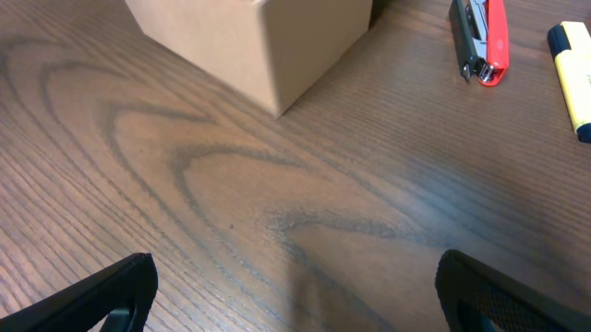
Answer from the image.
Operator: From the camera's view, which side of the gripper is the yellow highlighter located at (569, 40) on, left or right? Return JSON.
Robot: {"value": "right"}
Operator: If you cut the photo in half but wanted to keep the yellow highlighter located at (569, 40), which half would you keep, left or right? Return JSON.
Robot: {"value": "right"}
